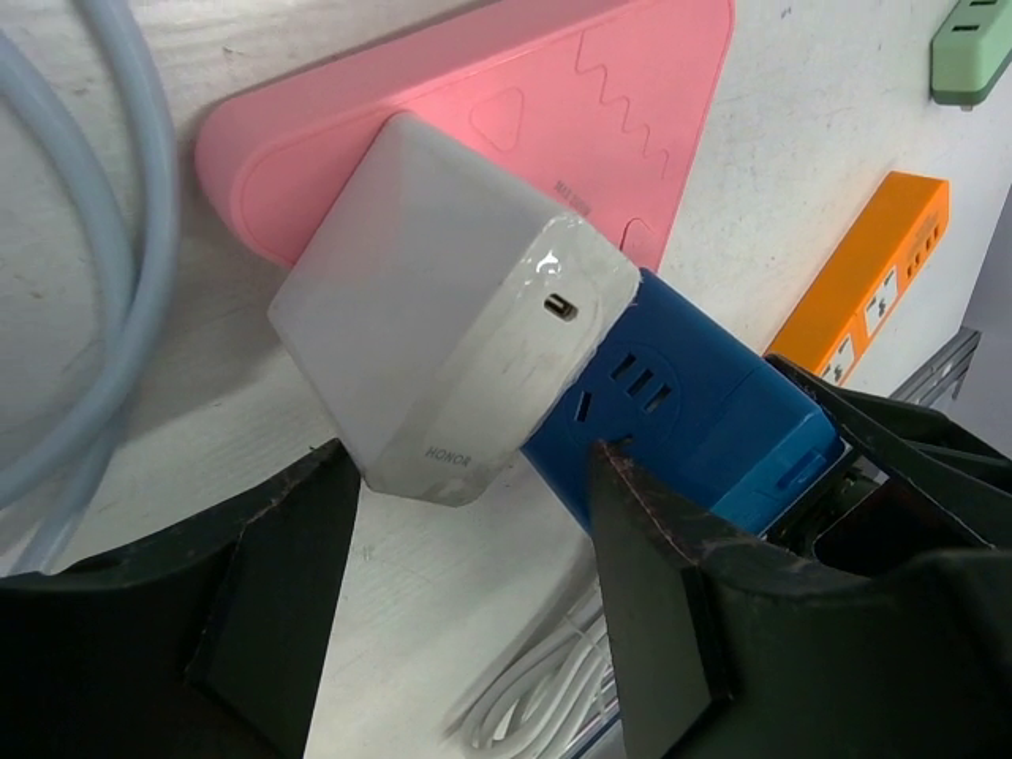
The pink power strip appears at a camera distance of 5.8 inches.
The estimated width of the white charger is 2.4 inches.
